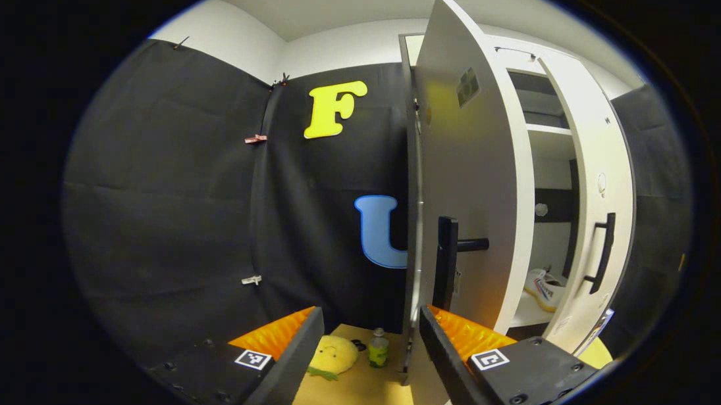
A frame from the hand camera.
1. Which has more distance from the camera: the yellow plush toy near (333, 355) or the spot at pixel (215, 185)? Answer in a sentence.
Of the two, the spot at pixel (215, 185) and the yellow plush toy near (333, 355), the farther is the spot at pixel (215, 185).
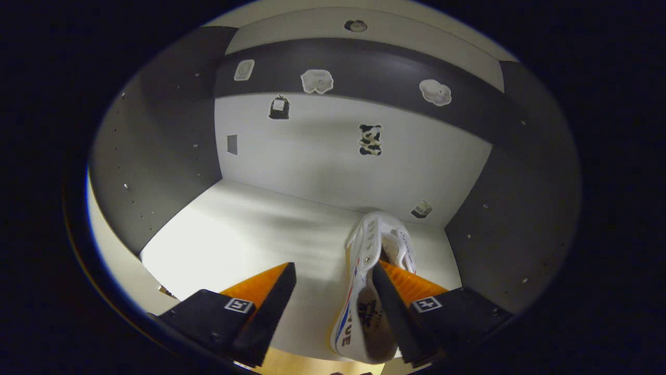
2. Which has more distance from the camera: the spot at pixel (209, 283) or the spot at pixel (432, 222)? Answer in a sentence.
Of the two, the spot at pixel (432, 222) and the spot at pixel (209, 283), the farther is the spot at pixel (432, 222).
